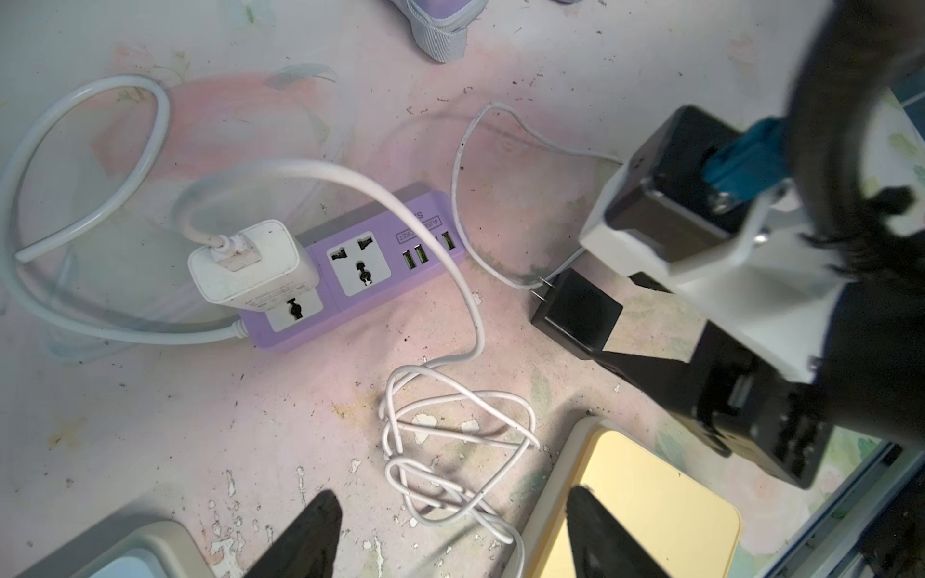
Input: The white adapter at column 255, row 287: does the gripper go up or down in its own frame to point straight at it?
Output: Up
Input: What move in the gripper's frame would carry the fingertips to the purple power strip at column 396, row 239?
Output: Left by 3.8 cm / up by 2.7 cm / forward by 15.7 cm
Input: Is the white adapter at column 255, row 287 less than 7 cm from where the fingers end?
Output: No
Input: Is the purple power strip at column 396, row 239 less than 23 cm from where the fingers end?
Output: Yes
